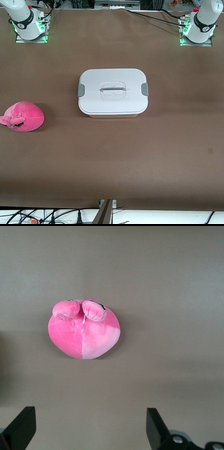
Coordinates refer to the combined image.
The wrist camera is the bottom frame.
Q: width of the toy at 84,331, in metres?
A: 0.188 meters
